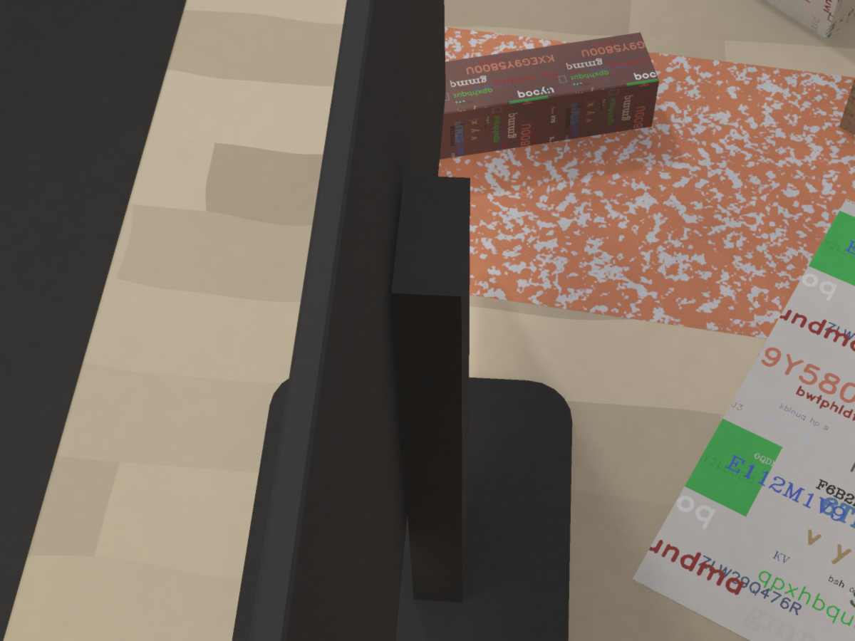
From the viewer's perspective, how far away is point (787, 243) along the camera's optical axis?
860 millimetres

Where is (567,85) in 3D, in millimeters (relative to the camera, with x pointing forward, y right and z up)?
(880, 87, 147)

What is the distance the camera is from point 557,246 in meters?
0.863

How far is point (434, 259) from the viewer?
50.9 cm

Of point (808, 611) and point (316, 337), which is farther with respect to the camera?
point (808, 611)

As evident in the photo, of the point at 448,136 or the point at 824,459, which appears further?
the point at 448,136

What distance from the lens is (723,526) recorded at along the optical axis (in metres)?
0.754

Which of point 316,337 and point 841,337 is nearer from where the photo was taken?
point 316,337

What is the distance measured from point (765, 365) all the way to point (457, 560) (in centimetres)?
23.9

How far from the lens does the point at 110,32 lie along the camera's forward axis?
6.674 ft

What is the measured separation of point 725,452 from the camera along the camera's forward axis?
779 millimetres

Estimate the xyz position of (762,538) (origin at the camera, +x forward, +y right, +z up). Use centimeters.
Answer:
(74.9, 17.8, -11.6)

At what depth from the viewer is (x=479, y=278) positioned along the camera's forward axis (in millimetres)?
850

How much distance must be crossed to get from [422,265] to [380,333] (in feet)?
0.125

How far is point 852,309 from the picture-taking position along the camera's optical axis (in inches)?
32.74

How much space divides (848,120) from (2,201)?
4.154 ft

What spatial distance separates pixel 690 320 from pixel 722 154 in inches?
5.20
